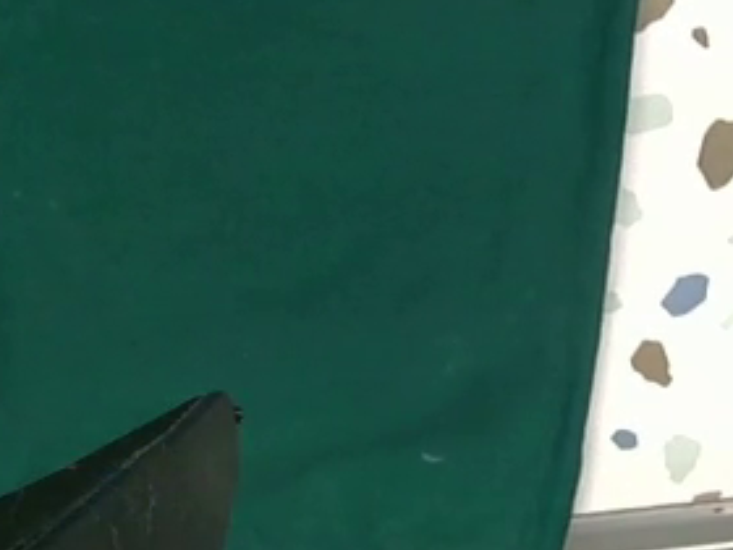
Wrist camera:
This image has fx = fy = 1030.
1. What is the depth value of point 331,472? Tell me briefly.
The estimated depth of point 331,472 from the camera is 32.5 cm.
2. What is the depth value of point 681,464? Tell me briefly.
The estimated depth of point 681,464 from the camera is 32.9 cm.
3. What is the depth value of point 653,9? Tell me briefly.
The estimated depth of point 653,9 from the camera is 24.8 cm.
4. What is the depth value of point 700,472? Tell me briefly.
The estimated depth of point 700,472 from the camera is 33.1 cm.
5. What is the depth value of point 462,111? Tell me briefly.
The estimated depth of point 462,111 from the camera is 26.0 cm.
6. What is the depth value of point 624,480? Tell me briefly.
The estimated depth of point 624,480 from the camera is 33.3 cm.
